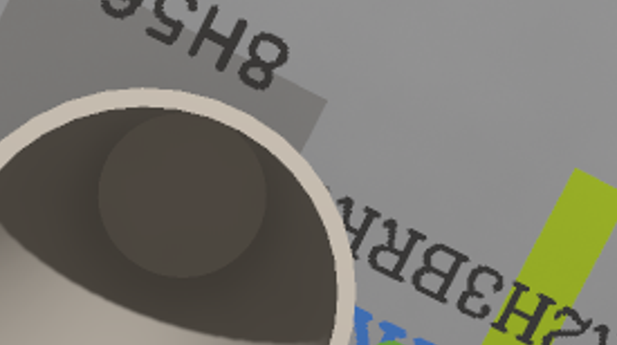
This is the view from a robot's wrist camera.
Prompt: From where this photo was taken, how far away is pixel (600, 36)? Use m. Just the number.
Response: 0.30

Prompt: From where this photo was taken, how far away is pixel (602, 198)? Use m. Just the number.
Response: 0.30

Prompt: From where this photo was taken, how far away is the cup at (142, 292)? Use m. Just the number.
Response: 0.28

